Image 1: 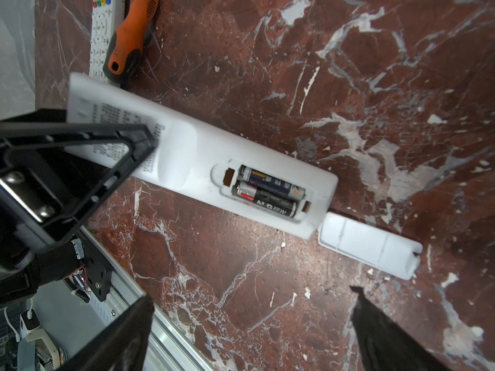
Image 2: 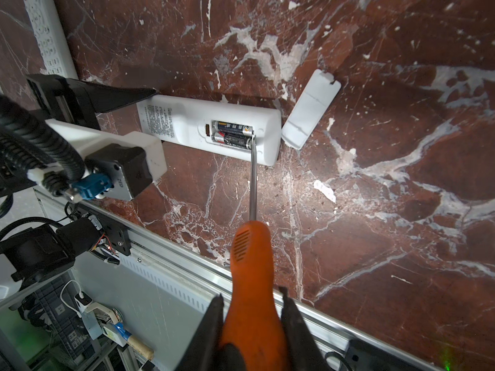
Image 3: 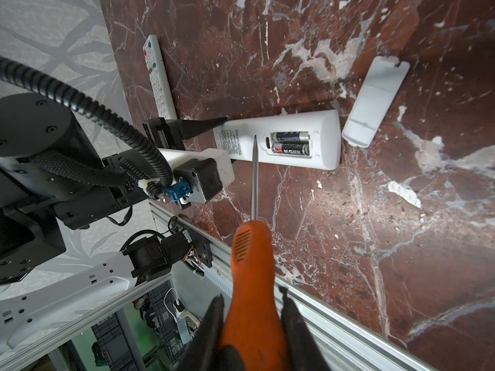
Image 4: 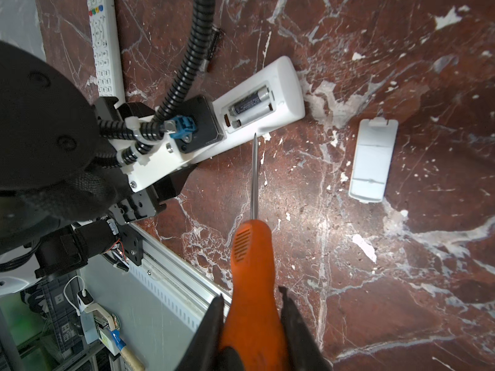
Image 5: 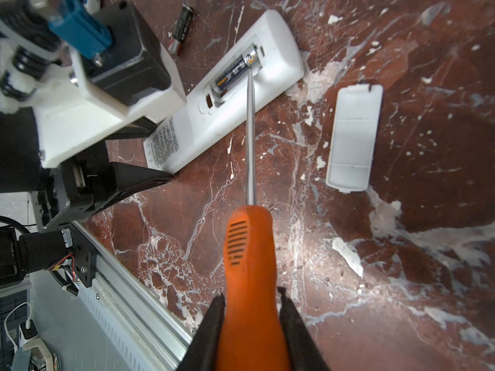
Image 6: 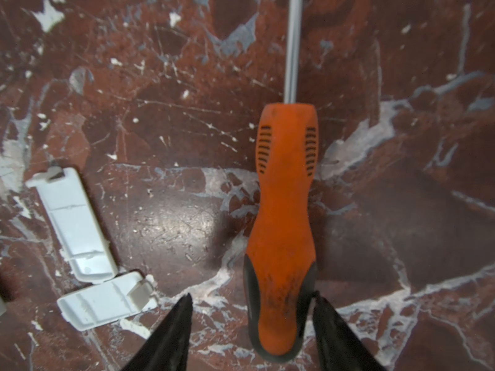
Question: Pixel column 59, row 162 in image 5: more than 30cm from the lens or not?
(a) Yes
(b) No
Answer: (b)

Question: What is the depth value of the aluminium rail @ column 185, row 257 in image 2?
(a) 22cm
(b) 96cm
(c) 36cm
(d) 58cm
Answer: (c)

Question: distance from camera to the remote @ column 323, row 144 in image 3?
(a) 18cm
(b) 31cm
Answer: (a)

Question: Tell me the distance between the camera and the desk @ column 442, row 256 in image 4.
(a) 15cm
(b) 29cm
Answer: (a)

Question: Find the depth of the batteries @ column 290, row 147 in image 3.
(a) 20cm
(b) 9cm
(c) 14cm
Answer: (a)

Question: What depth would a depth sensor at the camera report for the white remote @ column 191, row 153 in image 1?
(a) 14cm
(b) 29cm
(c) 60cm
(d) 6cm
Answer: (a)

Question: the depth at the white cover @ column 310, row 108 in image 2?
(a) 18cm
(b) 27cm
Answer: (a)

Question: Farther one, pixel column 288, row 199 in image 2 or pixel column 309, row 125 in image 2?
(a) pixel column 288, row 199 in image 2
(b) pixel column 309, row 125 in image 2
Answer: (a)

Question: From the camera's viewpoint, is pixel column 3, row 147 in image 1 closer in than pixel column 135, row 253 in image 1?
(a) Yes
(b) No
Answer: (a)

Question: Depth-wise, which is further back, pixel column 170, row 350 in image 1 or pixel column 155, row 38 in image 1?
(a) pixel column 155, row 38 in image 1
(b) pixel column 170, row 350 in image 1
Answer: (b)

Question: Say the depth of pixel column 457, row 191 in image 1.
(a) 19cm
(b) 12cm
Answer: (b)

